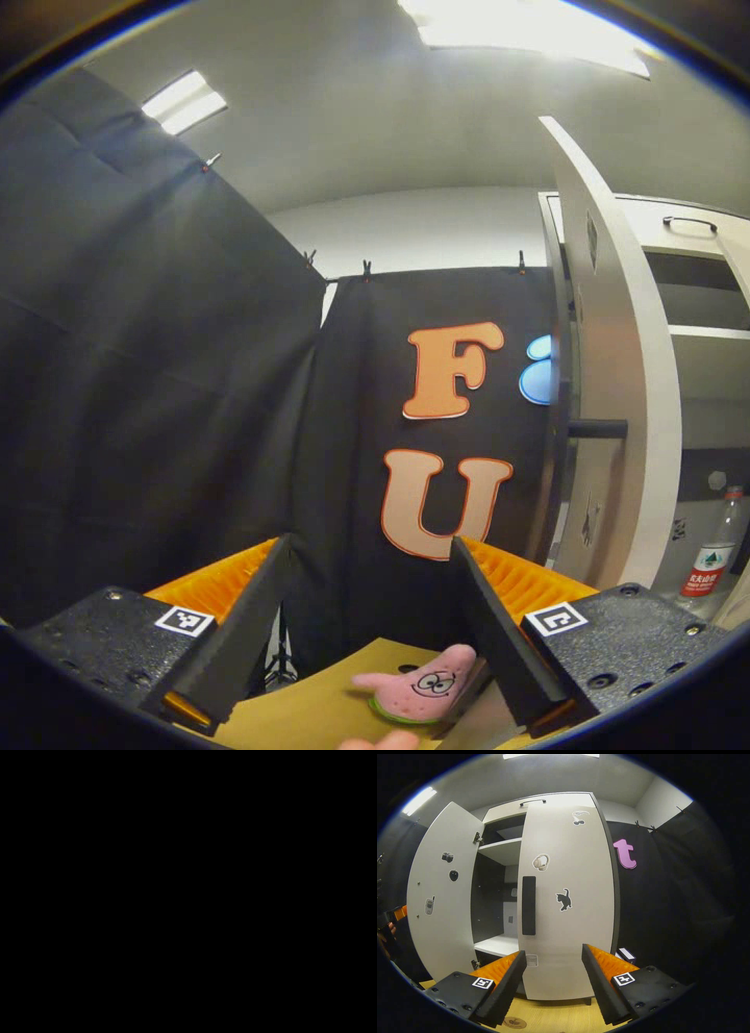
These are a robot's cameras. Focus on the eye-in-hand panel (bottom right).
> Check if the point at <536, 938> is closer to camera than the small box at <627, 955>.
Yep.
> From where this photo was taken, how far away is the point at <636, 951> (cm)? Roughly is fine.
70
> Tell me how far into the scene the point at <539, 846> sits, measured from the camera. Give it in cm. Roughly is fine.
32
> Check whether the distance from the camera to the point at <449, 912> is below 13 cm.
Nope.
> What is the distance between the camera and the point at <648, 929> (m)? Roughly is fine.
0.70
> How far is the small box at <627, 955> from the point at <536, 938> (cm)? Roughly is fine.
40
